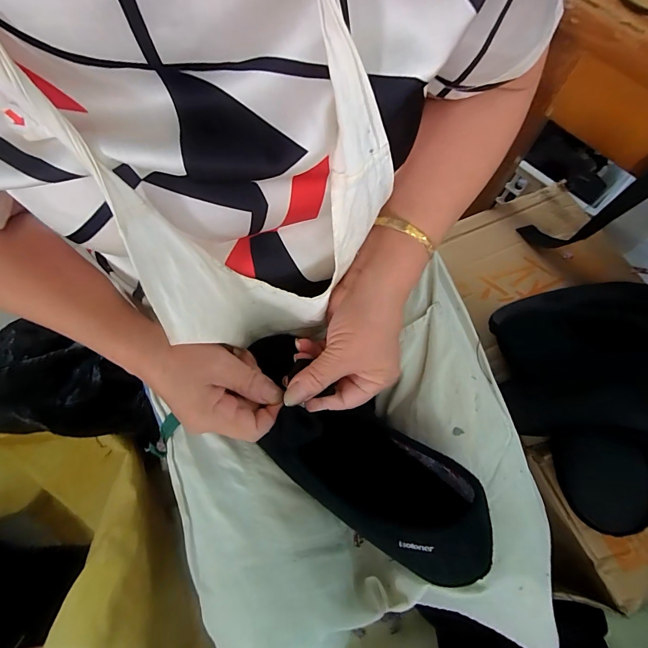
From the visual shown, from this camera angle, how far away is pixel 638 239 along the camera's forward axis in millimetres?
891

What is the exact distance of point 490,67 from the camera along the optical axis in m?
0.236

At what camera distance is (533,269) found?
566 millimetres

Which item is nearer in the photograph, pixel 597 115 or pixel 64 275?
pixel 64 275

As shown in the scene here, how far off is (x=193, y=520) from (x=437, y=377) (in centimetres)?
26.1

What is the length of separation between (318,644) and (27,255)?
1.255 feet

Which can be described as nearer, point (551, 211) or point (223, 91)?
point (223, 91)

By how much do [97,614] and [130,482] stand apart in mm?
144

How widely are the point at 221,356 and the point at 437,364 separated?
0.198 metres

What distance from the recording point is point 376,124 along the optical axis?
17.6cm

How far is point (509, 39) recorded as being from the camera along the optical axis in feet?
0.721

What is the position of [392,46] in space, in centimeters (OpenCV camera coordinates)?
(3.0, -12.1, 15.8)

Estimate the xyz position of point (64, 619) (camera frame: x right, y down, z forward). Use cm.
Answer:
(-30.2, 34.4, 42.3)

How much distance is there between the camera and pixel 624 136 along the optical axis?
40.4 cm

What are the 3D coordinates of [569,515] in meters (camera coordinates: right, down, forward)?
(0.313, 0.244, 0.463)

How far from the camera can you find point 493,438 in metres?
0.327

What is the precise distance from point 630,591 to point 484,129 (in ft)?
1.836

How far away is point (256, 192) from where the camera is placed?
20.6 cm

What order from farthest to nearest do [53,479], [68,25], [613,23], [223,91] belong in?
[53,479] > [613,23] > [223,91] > [68,25]

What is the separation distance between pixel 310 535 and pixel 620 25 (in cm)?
54.7

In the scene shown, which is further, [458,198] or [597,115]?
[597,115]

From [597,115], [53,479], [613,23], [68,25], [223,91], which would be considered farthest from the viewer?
[53,479]

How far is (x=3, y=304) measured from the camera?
0.934 ft
